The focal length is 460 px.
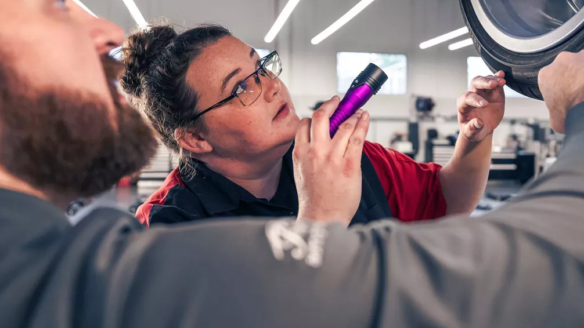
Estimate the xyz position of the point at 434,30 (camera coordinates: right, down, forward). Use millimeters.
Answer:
(2349, -2205, 7477)

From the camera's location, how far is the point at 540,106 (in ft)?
23.4

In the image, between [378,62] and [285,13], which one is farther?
[378,62]

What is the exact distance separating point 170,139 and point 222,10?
20.6ft

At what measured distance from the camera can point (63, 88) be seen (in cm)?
42

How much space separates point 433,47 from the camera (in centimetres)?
738

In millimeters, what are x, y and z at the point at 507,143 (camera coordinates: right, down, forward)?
(3229, -309, 6756)

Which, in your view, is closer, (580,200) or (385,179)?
(580,200)

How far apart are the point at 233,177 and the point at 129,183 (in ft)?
18.9

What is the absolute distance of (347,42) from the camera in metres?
7.18

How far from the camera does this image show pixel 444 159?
634cm

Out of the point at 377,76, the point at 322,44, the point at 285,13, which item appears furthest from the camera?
the point at 322,44

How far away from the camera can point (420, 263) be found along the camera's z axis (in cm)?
34

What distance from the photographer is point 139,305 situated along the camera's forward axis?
1.08 feet

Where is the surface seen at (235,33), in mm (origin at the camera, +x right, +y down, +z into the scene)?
(-805, -1878, 6681)

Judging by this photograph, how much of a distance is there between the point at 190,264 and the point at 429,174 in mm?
895

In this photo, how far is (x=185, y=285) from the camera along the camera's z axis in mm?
333

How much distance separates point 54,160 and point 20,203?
60mm

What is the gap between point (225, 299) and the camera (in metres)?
0.33

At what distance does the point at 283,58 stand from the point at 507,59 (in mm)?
6482

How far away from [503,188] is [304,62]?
11.3 ft

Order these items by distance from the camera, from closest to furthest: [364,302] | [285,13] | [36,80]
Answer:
1. [364,302]
2. [36,80]
3. [285,13]

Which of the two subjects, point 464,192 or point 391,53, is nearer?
point 464,192
